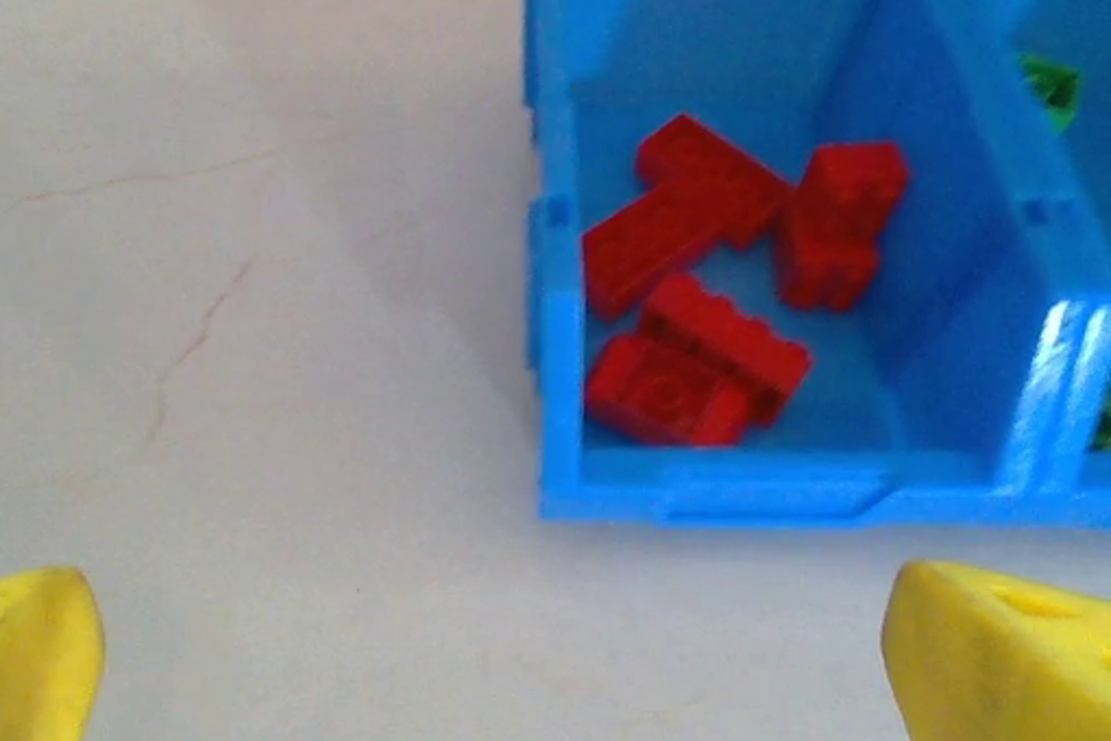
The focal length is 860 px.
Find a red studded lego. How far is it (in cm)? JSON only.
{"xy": [685, 149], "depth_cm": 38.9}
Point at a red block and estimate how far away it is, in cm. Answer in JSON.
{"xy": [689, 319], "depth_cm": 32.9}
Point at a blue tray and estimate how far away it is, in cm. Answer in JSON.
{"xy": [831, 14], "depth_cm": 38.2}
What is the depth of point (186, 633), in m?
0.30
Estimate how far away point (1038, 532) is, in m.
0.31
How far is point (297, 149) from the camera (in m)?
0.43
